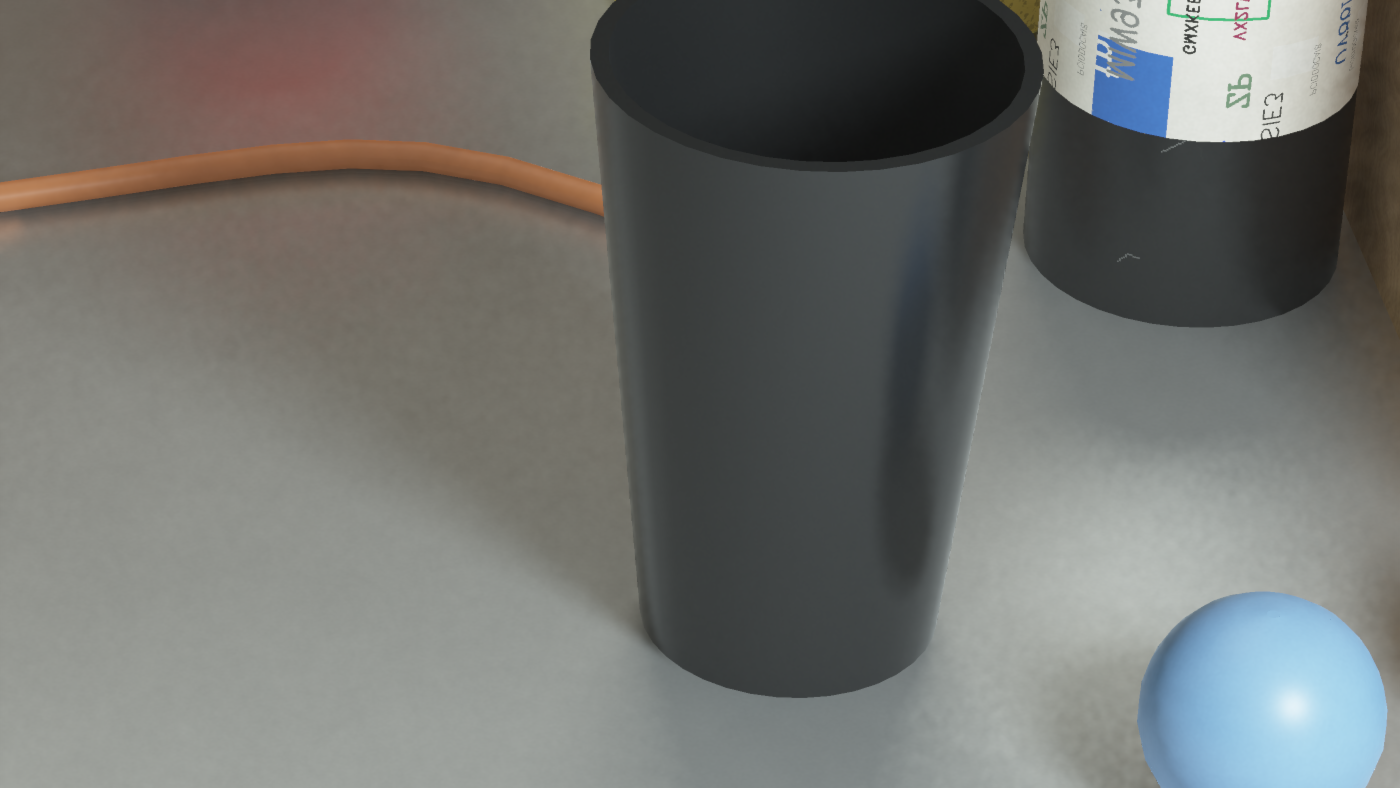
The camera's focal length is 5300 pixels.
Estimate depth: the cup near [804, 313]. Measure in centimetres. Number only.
83.3

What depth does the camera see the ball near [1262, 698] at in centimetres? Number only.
83.1

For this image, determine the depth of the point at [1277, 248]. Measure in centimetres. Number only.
98.1

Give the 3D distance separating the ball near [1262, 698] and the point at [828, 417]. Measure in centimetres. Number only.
8.2

